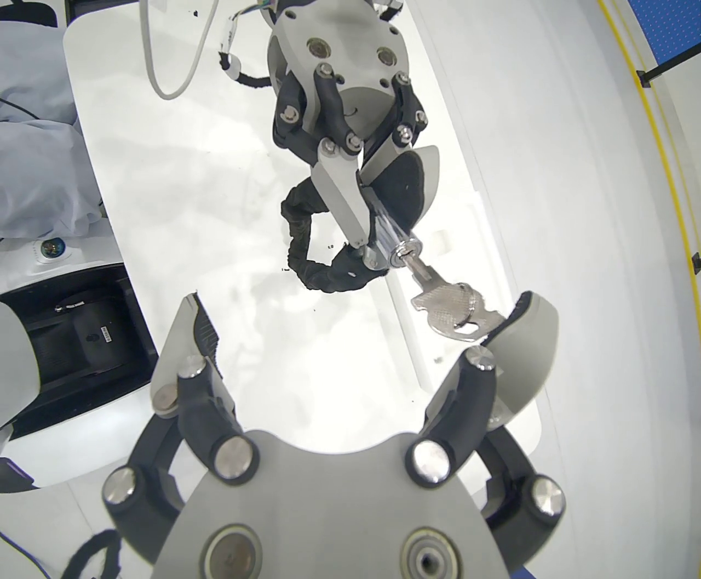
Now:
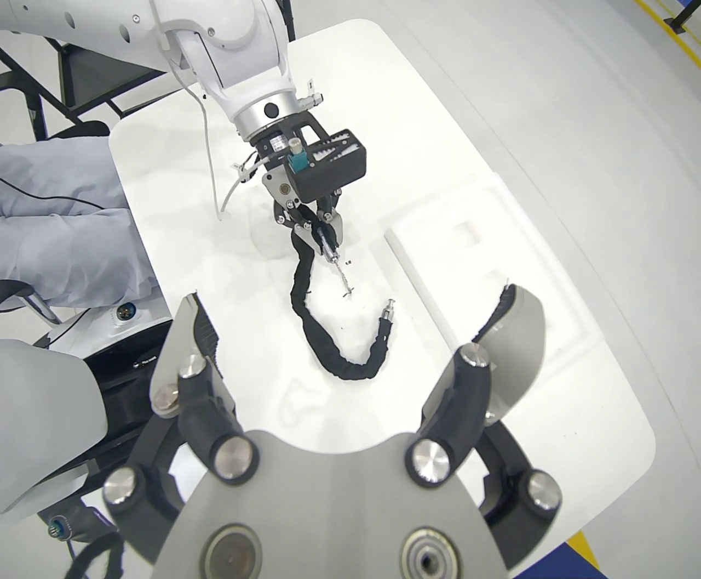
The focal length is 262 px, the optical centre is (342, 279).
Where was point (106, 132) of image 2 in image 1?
[53, 22]
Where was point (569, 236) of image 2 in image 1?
[505, 247]
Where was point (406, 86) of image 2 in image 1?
[417, 76]
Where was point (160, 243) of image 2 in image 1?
[118, 183]
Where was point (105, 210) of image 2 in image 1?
[41, 121]
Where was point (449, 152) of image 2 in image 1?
[442, 158]
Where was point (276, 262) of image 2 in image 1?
[256, 232]
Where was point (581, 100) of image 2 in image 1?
[548, 126]
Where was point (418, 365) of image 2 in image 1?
[378, 351]
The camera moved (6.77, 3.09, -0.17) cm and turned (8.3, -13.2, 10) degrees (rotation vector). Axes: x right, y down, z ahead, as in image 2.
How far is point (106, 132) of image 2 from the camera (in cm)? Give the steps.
Match in image 1: (53, 22)
Lens distortion: too large to triangulate
Depth by eye: about 64.9 cm
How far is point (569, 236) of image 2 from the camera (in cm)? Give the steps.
Match in image 1: (505, 247)
Lens distortion: too large to triangulate
Depth by eye: about 106.3 cm
